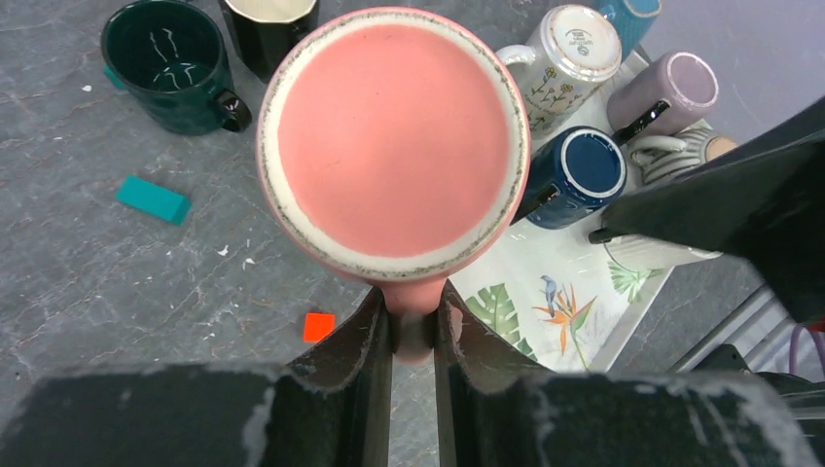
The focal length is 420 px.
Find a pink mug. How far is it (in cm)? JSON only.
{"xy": [393, 148], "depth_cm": 8.8}
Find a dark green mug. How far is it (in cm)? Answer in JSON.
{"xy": [161, 41], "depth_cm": 36.9}
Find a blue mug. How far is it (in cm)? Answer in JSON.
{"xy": [577, 177], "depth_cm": 39.1}
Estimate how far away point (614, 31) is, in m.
0.403
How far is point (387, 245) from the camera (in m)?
0.090
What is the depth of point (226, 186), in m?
0.404
